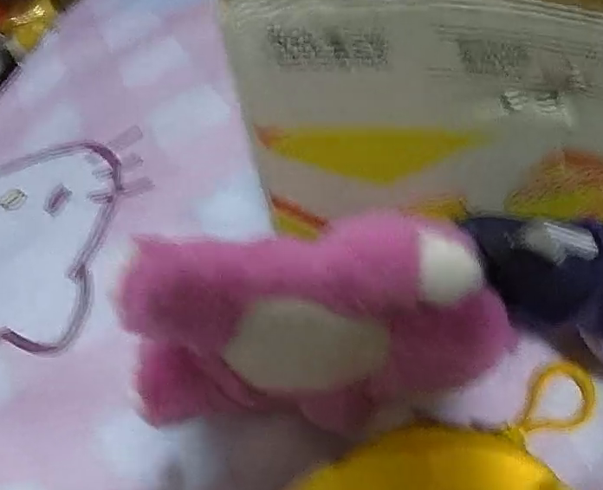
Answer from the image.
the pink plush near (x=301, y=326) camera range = 0.13 m
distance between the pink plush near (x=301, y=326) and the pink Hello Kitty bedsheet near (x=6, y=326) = 0.14 m
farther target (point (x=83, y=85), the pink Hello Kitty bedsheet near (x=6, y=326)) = point (x=83, y=85)
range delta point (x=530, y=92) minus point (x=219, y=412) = -0.04 m
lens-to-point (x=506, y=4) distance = 0.09 m
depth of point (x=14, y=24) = 0.87 m
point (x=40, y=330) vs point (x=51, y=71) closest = point (x=40, y=330)
